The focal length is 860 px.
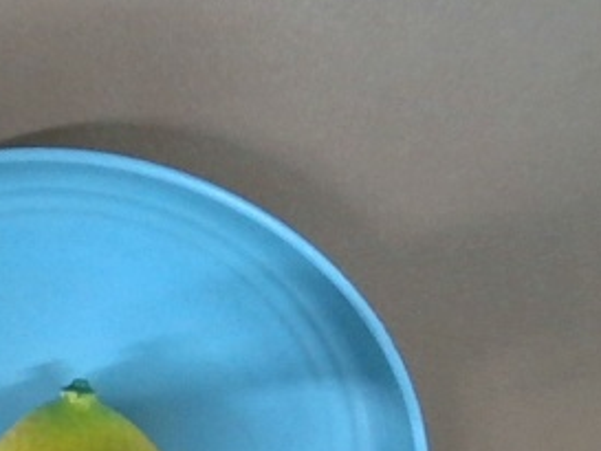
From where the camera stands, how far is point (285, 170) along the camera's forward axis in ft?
0.736

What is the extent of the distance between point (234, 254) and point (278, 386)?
1.62 inches

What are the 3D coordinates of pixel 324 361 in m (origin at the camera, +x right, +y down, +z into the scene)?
(0.006, 0.036, 0.226)

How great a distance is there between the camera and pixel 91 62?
20.9 centimetres

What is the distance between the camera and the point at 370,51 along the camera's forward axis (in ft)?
0.722

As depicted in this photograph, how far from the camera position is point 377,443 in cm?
23.0

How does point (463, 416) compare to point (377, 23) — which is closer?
point (377, 23)

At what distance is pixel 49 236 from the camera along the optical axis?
0.680 ft

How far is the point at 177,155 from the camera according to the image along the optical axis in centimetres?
21.9

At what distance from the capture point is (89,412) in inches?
8.00

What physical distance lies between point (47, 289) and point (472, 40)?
124 millimetres

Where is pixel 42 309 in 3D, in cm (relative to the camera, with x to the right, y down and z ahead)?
(-6.7, 2.2, 21.5)

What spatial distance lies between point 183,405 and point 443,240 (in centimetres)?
8.3

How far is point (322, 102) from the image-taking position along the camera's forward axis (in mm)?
221

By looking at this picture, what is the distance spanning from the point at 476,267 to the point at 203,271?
0.075 metres

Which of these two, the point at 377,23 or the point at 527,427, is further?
the point at 527,427

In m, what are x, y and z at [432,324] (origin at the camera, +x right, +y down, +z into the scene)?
(0.035, 0.028, 0.243)

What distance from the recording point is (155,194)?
0.203m

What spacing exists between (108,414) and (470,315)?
0.103 meters

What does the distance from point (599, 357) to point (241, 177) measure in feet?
0.377
